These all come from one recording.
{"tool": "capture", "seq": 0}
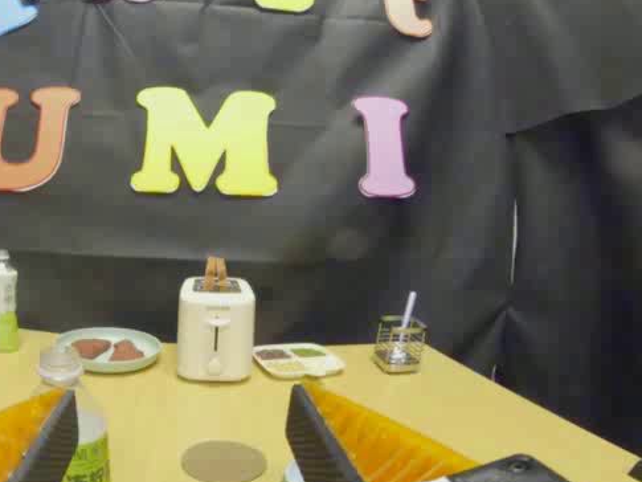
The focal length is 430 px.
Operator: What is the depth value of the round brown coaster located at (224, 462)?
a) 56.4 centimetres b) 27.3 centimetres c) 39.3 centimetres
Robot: c) 39.3 centimetres
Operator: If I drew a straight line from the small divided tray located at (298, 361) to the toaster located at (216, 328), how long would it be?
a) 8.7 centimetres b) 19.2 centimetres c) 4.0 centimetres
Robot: b) 19.2 centimetres
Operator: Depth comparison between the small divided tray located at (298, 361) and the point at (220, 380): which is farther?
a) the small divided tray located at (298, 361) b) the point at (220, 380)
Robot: a) the small divided tray located at (298, 361)
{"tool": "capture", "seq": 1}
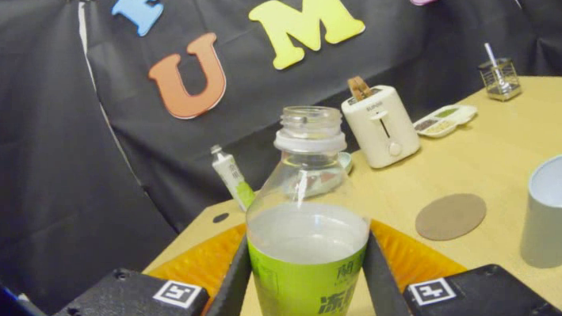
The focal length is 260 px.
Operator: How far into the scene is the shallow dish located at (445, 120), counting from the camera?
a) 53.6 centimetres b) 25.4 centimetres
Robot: a) 53.6 centimetres
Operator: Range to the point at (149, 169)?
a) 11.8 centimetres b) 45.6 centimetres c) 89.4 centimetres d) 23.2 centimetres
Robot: c) 89.4 centimetres
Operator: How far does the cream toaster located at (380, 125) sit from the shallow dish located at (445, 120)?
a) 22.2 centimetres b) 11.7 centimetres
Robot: a) 22.2 centimetres
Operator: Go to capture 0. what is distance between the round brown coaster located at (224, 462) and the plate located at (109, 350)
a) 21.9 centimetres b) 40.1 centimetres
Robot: b) 40.1 centimetres
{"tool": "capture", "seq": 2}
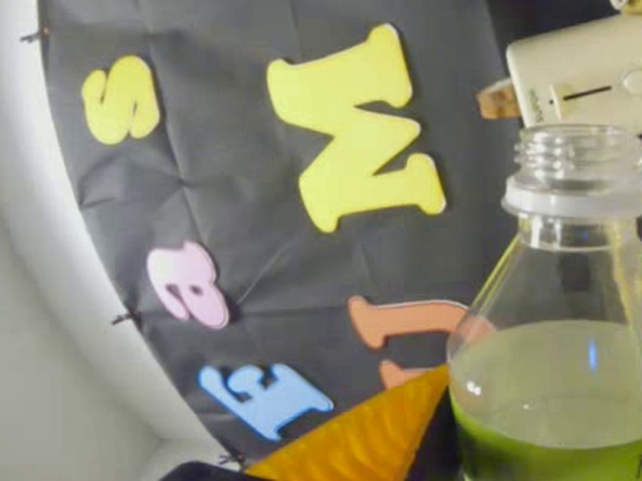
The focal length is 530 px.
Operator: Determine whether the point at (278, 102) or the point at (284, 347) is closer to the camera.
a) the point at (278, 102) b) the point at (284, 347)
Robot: a) the point at (278, 102)
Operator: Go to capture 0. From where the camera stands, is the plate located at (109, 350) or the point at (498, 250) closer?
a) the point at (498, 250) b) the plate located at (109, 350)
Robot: b) the plate located at (109, 350)
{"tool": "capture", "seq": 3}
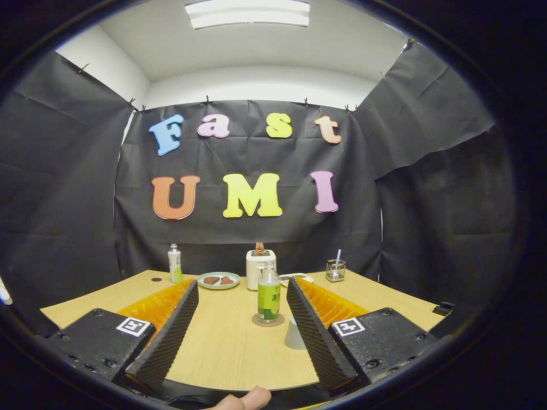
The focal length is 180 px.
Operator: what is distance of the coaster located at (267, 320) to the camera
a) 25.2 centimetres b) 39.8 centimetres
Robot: b) 39.8 centimetres
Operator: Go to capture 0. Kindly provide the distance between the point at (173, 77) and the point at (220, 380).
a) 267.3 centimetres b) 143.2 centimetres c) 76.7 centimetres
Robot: c) 76.7 centimetres
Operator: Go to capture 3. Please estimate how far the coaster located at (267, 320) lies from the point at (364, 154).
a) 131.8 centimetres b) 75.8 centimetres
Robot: a) 131.8 centimetres
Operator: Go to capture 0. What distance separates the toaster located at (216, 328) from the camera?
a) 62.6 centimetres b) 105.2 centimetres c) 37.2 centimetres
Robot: a) 62.6 centimetres
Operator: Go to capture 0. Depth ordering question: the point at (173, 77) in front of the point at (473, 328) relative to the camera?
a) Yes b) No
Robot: a) Yes
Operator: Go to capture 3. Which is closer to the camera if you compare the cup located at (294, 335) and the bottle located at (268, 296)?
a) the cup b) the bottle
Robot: a) the cup
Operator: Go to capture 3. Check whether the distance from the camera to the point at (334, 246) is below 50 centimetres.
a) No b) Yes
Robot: a) No
